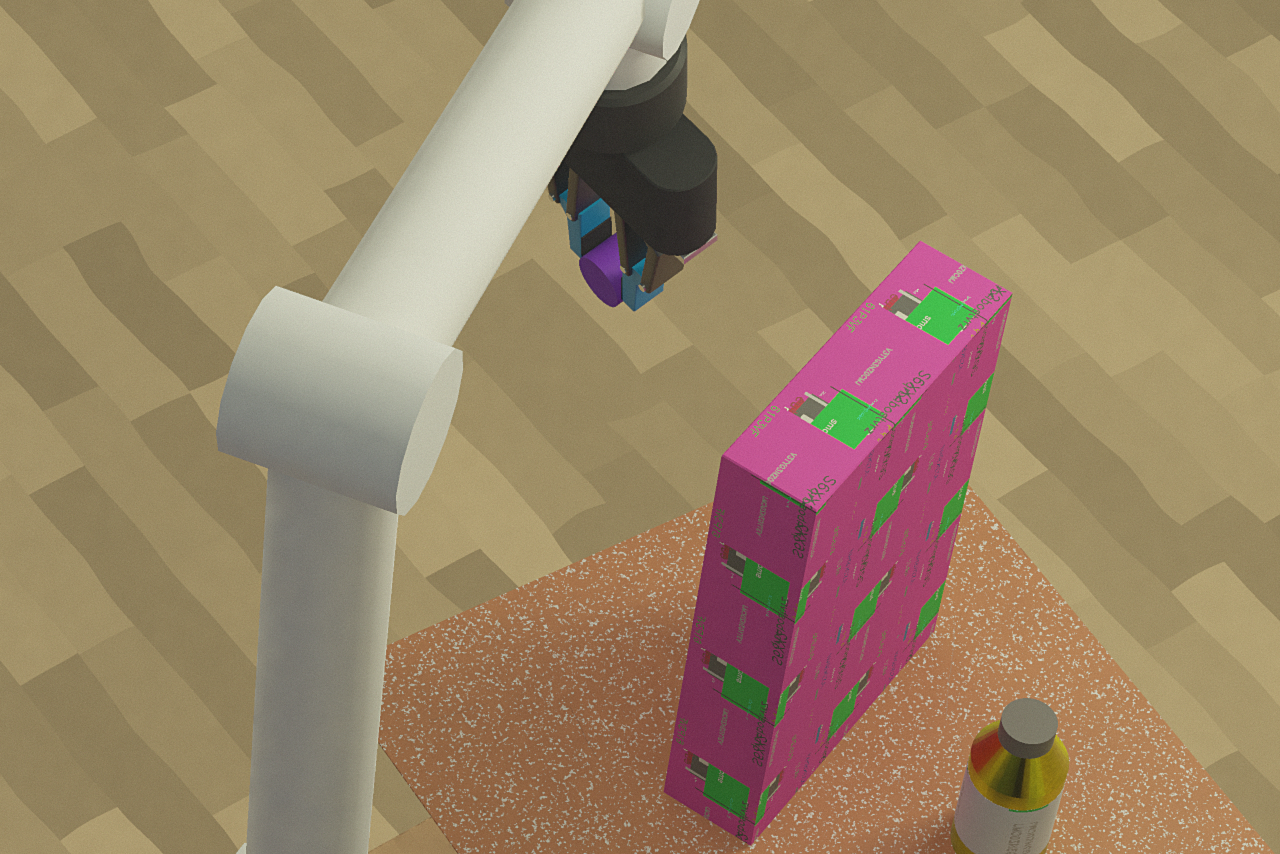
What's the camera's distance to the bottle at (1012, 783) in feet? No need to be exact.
9 ft.
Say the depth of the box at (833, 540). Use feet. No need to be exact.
8 ft.
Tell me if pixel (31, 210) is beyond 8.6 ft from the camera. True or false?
True.
